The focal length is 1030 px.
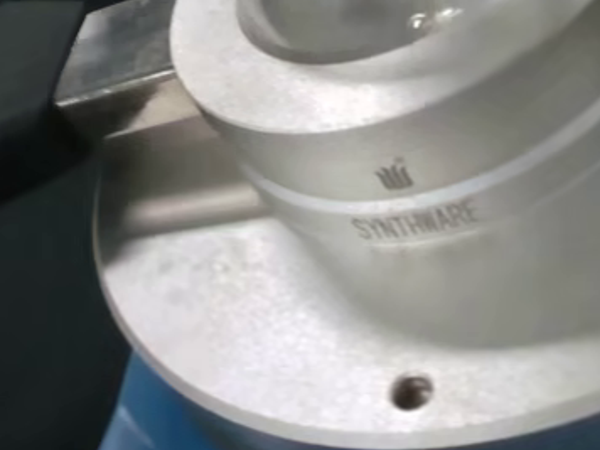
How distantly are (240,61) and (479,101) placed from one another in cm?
4.0

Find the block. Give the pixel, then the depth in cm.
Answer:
(428, 189), 14.9 cm

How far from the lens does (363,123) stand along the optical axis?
14.0cm

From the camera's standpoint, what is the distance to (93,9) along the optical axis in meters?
0.43

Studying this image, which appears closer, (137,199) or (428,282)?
(428,282)

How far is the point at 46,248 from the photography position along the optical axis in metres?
0.34

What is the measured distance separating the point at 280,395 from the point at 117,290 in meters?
0.04

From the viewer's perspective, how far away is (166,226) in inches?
7.26

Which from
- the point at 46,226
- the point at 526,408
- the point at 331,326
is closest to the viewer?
the point at 526,408

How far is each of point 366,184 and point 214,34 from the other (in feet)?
0.12

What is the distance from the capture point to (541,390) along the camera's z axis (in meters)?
0.14

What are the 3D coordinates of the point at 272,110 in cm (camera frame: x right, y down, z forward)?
(-0.4, -1.7, 14.9)

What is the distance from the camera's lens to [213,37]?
0.17m

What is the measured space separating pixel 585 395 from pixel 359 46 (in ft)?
0.18

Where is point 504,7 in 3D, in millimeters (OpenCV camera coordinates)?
(27, -29, 140)

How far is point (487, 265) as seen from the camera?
0.493 ft

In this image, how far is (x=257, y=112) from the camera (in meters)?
0.15

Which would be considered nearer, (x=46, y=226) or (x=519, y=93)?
(x=519, y=93)
